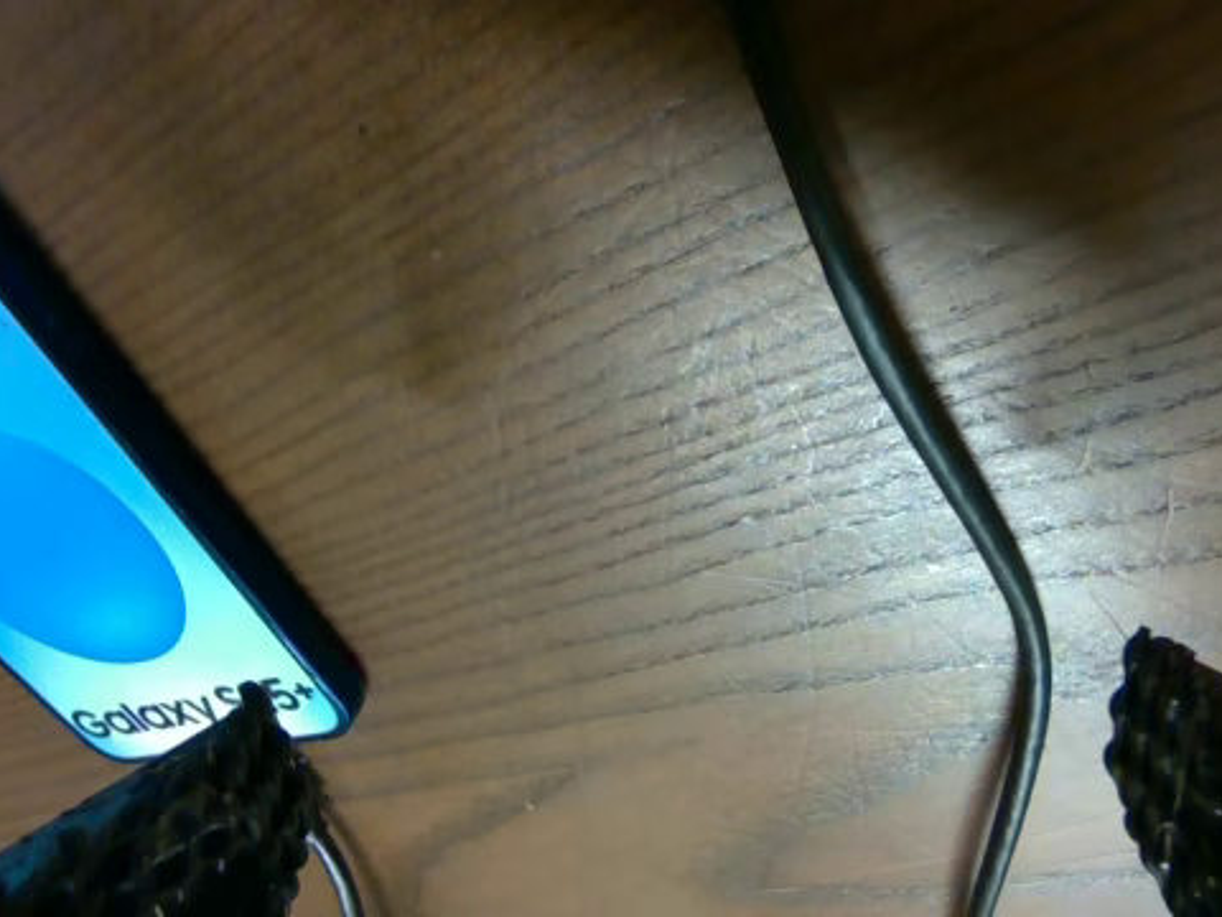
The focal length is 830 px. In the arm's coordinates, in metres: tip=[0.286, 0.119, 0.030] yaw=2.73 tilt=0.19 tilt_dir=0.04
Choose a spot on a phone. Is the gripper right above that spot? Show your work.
Phone: at (59, 520)
Going straight down, the gripper lands at: (725, 542)
Offset right in the picture ~ -0.116 m
Offset up in the picture ~ -0.005 m, ignoring height (the point only appears above the landing spot because of the viewpoint)
Picture right, in the arm's axes = (cos(yaw), sin(yaw)) = (cos(2.73), sin(2.73)) = (-0.916, 0.400)
Picture up, in the arm's axes = (-sin(yaw), cos(yaw)) = (-0.400, -0.916)
Move = offset right * picture right + offset up * picture up = -0.116 * (-0.916, 0.400) + (-0.005) * (-0.400, -0.916) = (0.108, -0.042) m
Goal = tip + move = (0.286, 0.119) + (0.108, -0.042) = (0.394, 0.077) m
Length of the move = sqrt(0.108**2 + (-0.042)**2) = 0.116 m
Lined up (within 0.02 m)? 0.116 >= 0.02, so no
